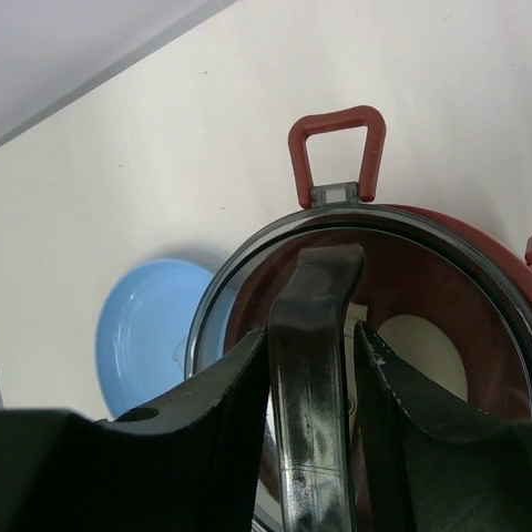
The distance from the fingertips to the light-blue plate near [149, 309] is thirty-two centimetres.
